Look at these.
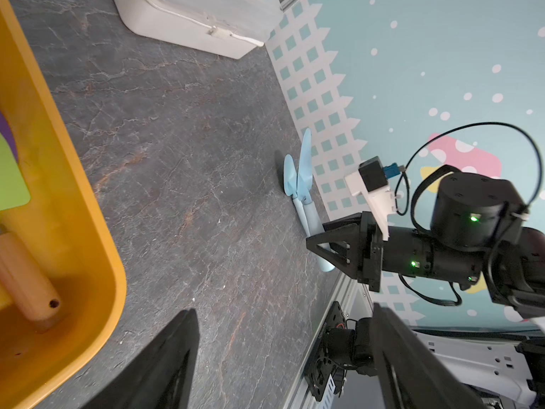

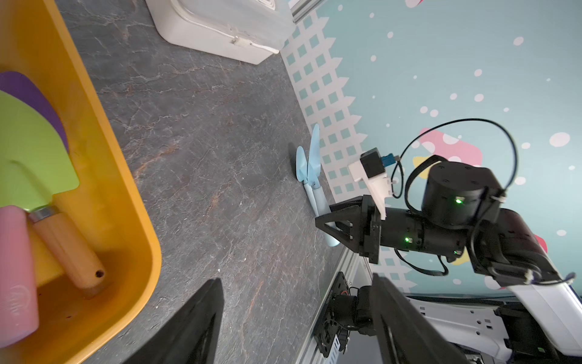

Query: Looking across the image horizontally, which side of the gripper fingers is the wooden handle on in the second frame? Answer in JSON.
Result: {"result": "left"}
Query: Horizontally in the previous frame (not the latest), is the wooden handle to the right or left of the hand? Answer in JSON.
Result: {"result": "left"}
